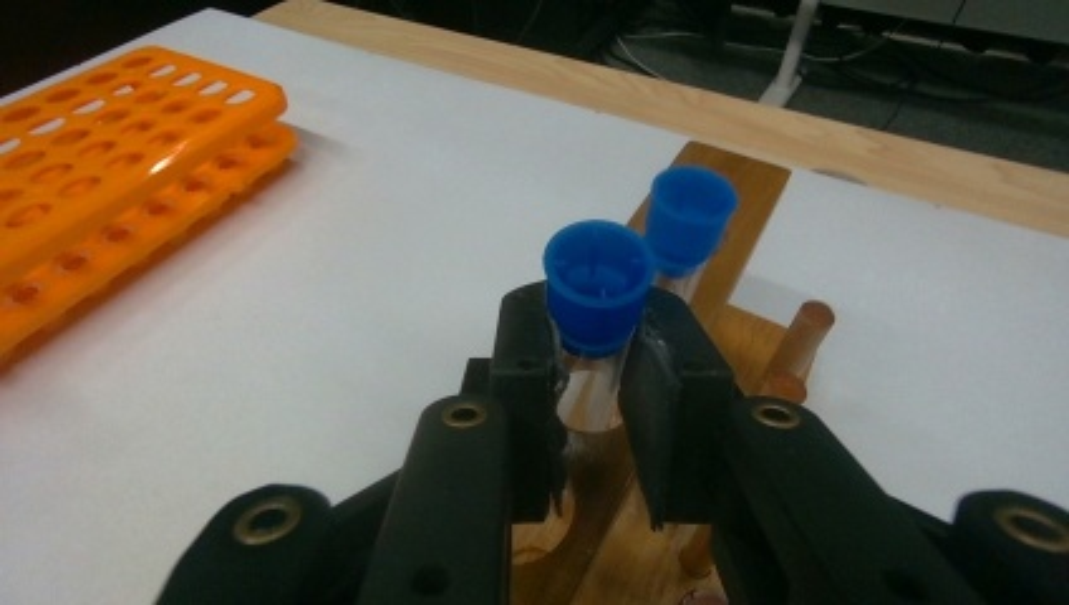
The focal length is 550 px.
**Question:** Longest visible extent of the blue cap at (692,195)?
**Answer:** Approx. 1.9 centimeters.

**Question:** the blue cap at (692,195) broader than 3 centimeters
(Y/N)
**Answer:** N.

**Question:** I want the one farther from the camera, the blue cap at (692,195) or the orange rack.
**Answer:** The orange rack.

